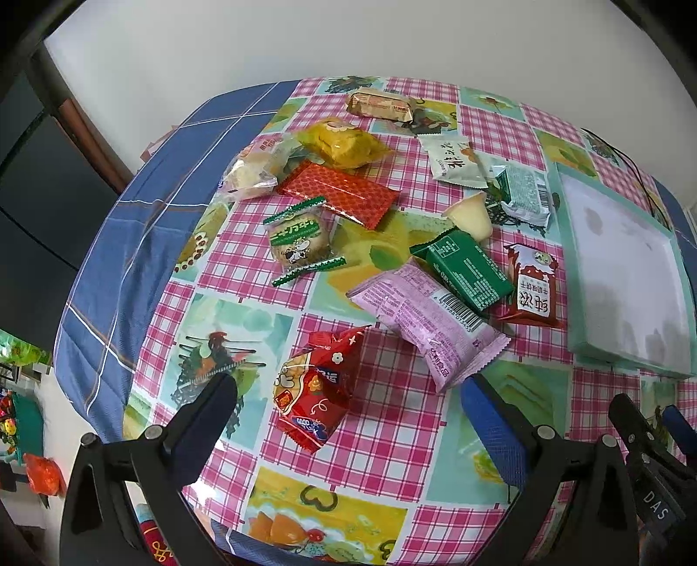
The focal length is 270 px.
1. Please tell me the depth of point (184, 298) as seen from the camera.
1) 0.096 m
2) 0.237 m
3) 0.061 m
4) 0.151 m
2
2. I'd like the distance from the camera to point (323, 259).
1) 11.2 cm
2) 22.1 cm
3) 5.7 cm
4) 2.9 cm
2
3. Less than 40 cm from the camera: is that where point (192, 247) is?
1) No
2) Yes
2
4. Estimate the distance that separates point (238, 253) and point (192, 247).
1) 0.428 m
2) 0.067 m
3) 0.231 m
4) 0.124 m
2
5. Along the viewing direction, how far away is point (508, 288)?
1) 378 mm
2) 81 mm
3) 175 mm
3
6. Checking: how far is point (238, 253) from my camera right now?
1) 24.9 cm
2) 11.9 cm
1
